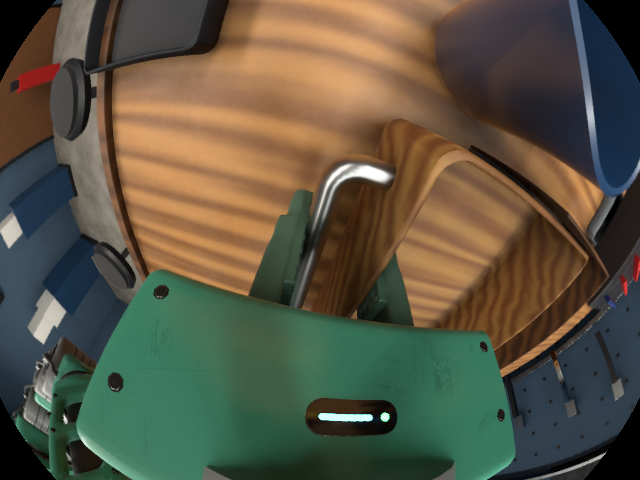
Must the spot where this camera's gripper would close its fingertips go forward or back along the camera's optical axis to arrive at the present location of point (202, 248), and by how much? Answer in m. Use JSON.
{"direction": "forward", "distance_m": 0.047}

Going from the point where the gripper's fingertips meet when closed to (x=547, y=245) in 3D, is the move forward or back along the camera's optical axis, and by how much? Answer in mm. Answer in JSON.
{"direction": "back", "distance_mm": 39}

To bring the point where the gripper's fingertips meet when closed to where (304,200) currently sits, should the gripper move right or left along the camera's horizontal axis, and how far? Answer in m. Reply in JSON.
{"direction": "left", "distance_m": 0.018}

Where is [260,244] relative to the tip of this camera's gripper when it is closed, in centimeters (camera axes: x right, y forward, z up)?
(-6.1, 3.7, -2.9)

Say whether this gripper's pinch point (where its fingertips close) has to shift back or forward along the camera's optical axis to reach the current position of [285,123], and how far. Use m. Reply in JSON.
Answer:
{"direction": "back", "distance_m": 0.026}

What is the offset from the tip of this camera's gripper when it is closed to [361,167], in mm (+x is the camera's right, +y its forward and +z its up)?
(6, -68, 2)

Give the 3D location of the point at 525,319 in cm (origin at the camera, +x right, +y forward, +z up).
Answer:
(17.0, 11.1, -6.6)

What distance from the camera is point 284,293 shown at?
7.4 centimetres

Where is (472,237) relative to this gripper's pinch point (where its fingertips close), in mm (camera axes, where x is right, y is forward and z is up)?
(115, 2, -23)

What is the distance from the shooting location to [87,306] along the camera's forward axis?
192.1cm

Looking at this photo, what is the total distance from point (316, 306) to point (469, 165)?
0.541 feet

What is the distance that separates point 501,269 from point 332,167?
0.636 feet

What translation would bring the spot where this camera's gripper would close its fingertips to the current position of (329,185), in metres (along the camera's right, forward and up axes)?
(-0.006, -0.063, -0.004)

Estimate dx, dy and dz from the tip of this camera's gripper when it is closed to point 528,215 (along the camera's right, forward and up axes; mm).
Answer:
(174, -19, -3)

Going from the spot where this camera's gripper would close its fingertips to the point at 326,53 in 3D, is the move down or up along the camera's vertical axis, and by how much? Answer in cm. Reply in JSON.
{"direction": "up", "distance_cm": 8.1}

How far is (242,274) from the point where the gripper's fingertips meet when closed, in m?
0.125

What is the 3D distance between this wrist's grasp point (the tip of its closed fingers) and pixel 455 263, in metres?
0.121

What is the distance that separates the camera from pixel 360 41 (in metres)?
0.083

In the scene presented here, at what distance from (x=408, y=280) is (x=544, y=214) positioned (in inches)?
5.39

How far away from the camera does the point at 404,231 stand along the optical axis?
64 millimetres
